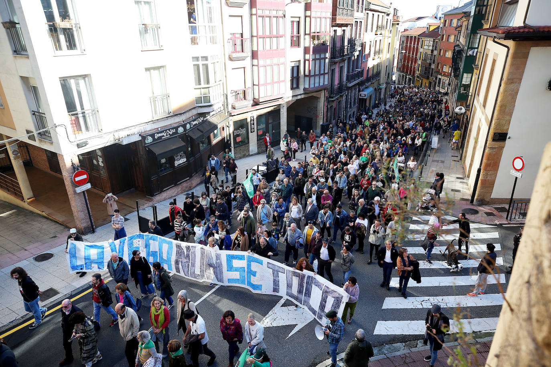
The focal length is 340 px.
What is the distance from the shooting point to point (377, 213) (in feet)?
42.2

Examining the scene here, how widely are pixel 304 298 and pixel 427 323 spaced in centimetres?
328

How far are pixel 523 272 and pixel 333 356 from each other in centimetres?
651

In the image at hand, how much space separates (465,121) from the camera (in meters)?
26.7

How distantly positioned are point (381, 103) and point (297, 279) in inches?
1973

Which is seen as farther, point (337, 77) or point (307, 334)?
point (337, 77)

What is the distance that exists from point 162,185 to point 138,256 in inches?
350

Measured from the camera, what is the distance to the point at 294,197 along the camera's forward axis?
1361 cm

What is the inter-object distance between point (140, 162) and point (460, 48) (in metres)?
34.0

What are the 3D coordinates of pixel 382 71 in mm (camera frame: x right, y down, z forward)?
(18989, -19916, 60969)

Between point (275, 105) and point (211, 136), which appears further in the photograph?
point (275, 105)

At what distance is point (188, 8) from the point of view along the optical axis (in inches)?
719

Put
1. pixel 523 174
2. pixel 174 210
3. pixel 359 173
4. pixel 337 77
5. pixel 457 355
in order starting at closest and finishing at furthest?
pixel 457 355 → pixel 174 210 → pixel 523 174 → pixel 359 173 → pixel 337 77

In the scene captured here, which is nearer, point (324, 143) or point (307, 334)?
point (307, 334)

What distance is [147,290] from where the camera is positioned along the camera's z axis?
10359mm

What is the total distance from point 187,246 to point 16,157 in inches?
461

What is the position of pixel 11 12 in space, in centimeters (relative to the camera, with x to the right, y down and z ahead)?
(-996, -646, 1296)

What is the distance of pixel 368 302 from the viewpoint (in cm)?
1016

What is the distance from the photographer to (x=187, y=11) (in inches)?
708

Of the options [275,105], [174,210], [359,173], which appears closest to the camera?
[174,210]

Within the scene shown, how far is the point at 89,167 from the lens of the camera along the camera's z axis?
746 inches

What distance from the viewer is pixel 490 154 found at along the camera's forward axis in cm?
1606

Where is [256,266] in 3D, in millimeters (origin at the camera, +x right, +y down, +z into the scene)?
(-567, 2517, 10430)
